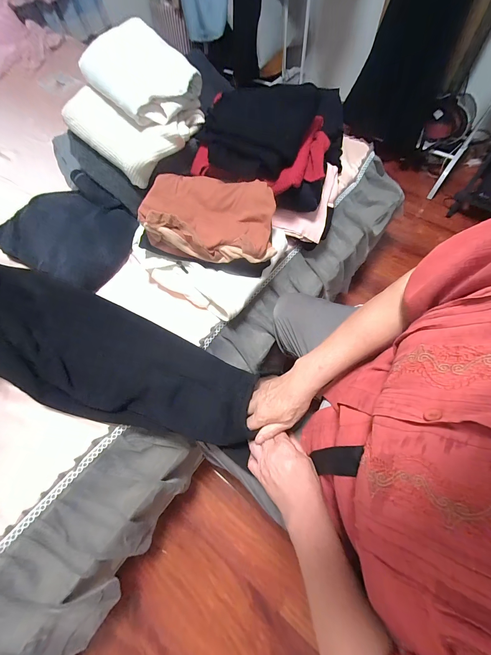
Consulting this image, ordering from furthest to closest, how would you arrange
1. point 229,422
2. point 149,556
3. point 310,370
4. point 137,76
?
point 149,556
point 137,76
point 229,422
point 310,370

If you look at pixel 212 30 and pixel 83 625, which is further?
pixel 212 30

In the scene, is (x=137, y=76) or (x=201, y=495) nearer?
(x=137, y=76)

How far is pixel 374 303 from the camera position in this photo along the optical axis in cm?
39.4

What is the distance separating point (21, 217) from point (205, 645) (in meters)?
1.191

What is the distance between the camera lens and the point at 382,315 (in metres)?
0.379

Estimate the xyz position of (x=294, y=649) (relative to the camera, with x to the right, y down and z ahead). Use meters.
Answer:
(0.124, 0.809, 0.708)

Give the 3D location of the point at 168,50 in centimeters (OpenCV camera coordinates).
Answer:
(-17.7, -63.9, 65.0)

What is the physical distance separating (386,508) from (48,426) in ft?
1.998

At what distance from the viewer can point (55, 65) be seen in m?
1.283

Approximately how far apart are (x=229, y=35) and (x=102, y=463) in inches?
89.52

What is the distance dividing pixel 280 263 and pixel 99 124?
0.553 m

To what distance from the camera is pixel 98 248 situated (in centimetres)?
68.3

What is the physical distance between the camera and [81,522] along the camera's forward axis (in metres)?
0.537

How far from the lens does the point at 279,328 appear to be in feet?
2.154

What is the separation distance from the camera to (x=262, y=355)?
2.392ft

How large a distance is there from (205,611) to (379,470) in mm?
832

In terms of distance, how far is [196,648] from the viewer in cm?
71.2

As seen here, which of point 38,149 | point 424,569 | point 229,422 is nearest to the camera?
point 424,569

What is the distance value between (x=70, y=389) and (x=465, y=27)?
1.977 meters

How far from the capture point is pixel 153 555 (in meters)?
0.792

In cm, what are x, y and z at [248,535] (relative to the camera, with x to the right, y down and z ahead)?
(1.0, 61.2, 82.7)

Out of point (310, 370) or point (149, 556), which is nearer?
point (310, 370)
